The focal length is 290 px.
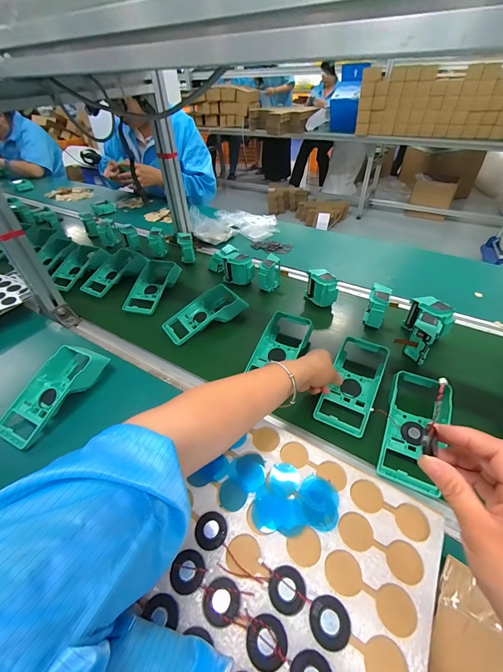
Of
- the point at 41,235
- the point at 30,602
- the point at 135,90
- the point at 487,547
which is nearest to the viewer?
the point at 30,602

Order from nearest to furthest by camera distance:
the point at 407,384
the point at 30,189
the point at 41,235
1. the point at 407,384
2. the point at 41,235
3. the point at 30,189

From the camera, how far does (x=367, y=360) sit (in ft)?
1.920

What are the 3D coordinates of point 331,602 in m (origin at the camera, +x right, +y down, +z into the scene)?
(0.073, 0.242, 0.266)

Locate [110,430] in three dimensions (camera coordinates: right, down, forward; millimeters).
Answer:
(-124, 84, 258)

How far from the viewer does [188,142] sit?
129.6 centimetres

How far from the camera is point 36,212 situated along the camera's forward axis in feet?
4.529

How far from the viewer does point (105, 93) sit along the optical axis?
65.1 cm

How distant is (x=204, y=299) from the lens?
710mm

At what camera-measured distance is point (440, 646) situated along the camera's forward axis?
289 mm

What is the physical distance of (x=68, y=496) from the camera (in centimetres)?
20.2

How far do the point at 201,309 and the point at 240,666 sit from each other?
1.931ft

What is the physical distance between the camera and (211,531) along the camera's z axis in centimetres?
31.0

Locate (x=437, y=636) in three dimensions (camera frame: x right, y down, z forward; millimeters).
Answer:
(186, 300, 293)

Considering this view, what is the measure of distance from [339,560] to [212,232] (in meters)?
0.913

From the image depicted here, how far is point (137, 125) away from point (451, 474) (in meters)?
1.637

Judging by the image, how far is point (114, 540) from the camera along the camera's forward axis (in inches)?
7.95

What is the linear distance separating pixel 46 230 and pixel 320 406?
50.14 inches

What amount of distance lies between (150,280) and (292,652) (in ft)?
2.655

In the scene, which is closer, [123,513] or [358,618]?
[123,513]

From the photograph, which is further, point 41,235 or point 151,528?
point 41,235

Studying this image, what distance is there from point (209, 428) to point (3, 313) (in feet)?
2.450

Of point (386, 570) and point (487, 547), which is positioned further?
point (386, 570)
